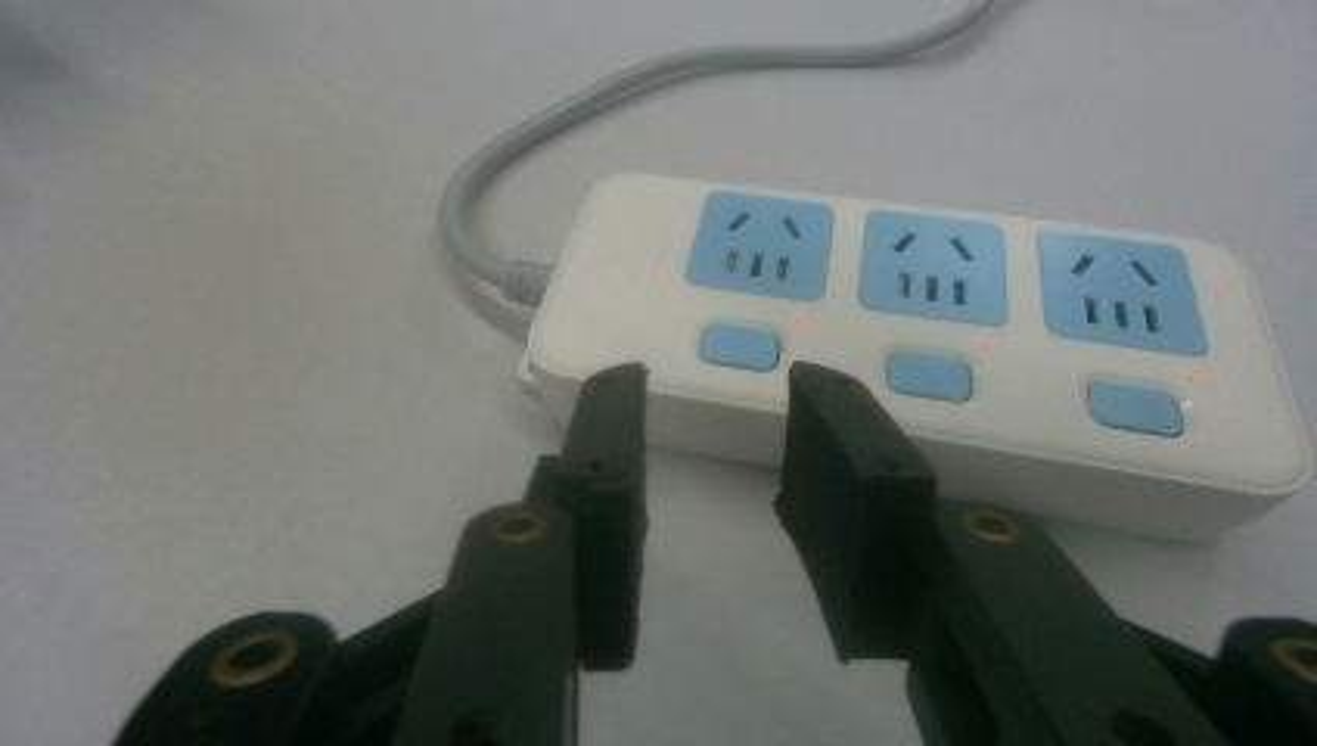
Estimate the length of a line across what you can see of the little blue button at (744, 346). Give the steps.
Actual span ≈ 1.8 cm
Edge pixels: (699, 340), (776, 351)
Apparent span = √((776 - 699)² + (351 - 340)²) = 78 px
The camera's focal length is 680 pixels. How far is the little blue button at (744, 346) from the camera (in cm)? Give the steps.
Depth = focal length · actual span / apparent span = 680 · 1.8 / 78 = 15.7 cm
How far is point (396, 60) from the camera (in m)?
0.276
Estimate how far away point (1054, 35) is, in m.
0.266
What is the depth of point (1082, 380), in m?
0.145
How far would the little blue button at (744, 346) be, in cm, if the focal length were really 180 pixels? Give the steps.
Depth = focal length · actual span / apparent span = 180 · 1.8 / 78 = 4.2 cm
